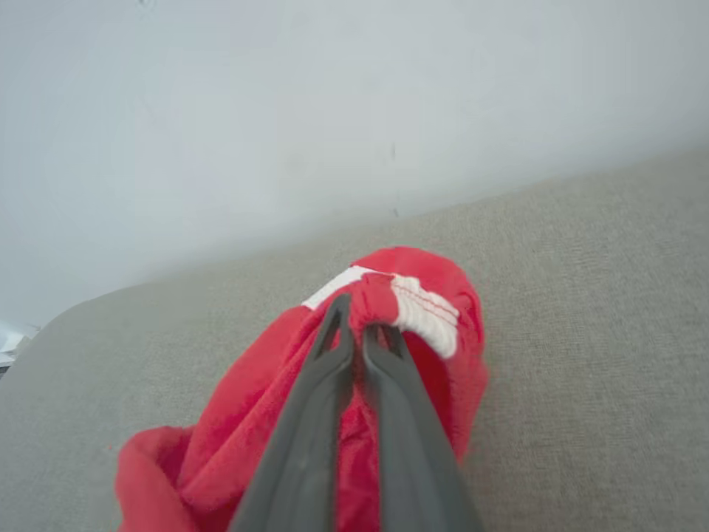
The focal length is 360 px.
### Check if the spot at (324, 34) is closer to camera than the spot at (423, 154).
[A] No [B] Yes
B

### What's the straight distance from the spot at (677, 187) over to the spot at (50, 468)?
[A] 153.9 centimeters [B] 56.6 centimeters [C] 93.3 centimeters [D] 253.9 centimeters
B

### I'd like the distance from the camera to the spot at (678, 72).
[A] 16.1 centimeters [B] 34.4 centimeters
B

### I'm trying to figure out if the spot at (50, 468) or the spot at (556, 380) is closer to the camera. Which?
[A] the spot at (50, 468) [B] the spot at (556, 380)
B

